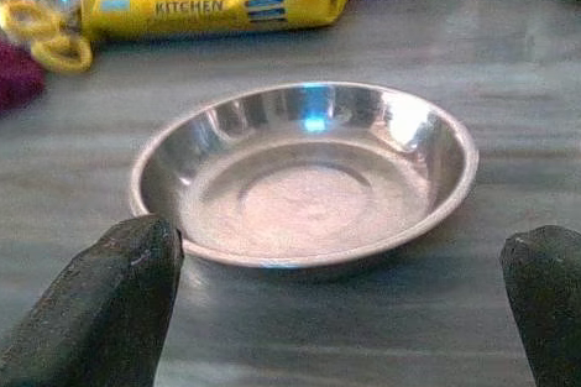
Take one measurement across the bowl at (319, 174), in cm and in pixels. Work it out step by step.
Actual size ≈ 15.0 cm
Edge pixels: (131, 174), (474, 174)
Apparent size = 474 - 131 = 343 px
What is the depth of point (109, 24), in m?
0.46
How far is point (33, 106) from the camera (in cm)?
39.8
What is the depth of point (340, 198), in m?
0.25
